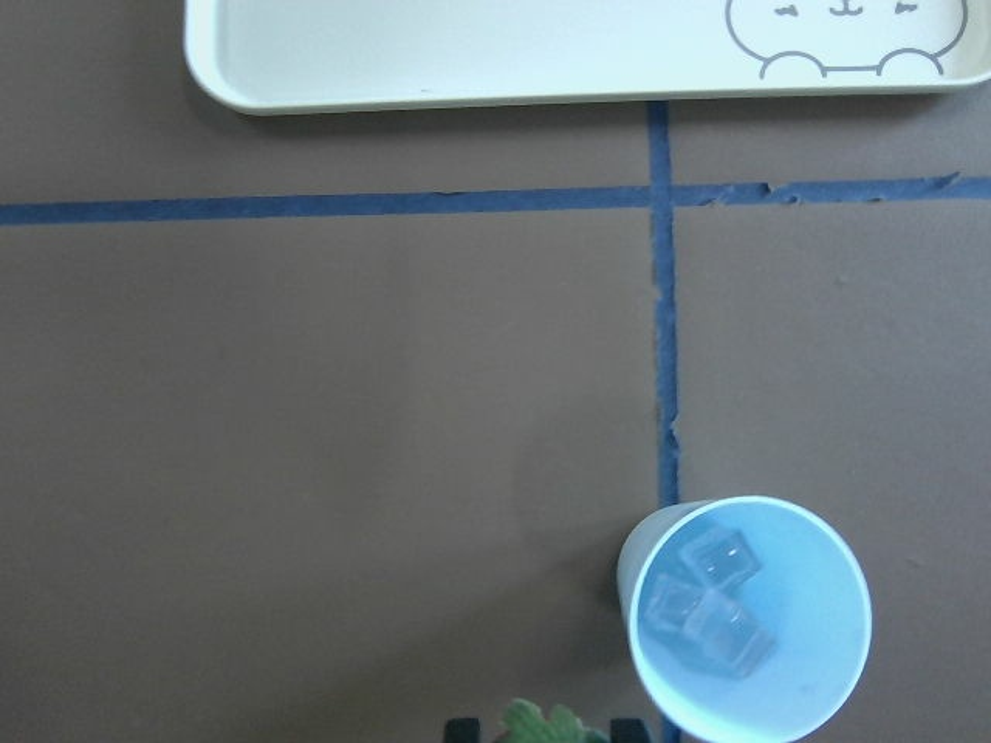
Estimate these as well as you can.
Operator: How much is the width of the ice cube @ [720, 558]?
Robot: 0.9 inches.
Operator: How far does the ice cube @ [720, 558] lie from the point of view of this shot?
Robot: 10.7 inches.
